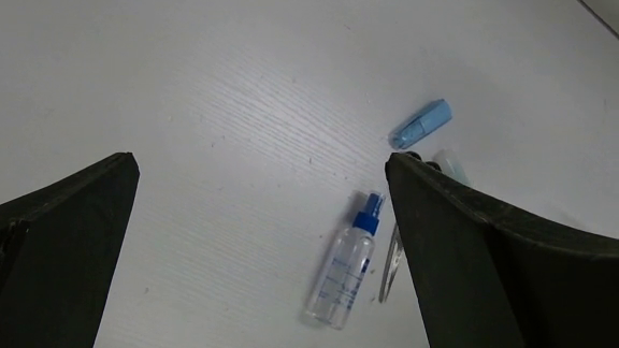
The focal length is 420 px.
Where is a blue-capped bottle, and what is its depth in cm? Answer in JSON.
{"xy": [347, 260], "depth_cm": 38.7}
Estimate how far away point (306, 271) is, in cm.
39.1
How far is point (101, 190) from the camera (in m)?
0.121
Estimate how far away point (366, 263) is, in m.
0.389
